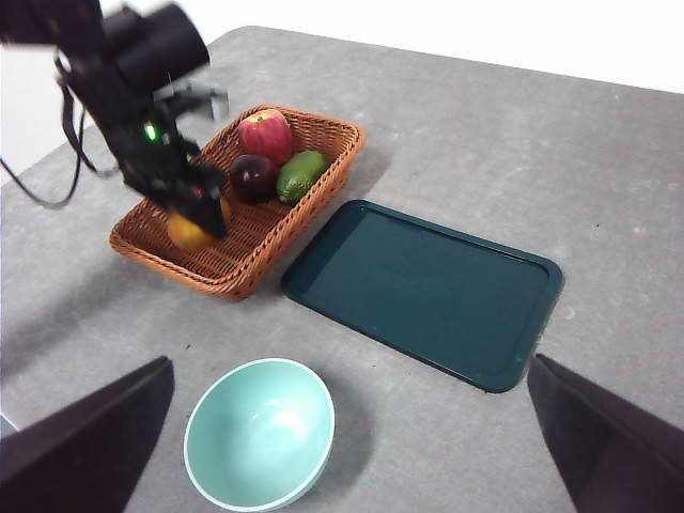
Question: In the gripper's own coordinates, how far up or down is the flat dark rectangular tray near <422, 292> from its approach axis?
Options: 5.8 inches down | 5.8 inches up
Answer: 5.8 inches down

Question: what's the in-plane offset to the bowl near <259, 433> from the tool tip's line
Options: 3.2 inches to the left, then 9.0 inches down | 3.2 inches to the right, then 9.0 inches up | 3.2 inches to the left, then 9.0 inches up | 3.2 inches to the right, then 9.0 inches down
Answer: 3.2 inches to the left, then 9.0 inches down

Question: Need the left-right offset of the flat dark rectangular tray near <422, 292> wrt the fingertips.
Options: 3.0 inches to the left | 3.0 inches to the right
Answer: 3.0 inches to the right

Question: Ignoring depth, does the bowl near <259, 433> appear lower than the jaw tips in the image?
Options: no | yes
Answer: yes

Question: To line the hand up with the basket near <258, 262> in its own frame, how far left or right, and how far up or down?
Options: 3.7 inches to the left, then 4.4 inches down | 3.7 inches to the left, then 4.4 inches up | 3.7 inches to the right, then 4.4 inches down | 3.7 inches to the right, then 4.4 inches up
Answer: 3.7 inches to the left, then 4.4 inches down

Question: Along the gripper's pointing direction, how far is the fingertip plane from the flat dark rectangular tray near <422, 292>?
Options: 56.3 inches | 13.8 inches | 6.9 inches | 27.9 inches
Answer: 13.8 inches

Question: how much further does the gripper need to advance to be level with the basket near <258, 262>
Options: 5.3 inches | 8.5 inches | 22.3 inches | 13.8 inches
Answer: 13.8 inches

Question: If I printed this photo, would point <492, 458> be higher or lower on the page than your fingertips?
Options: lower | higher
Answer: lower

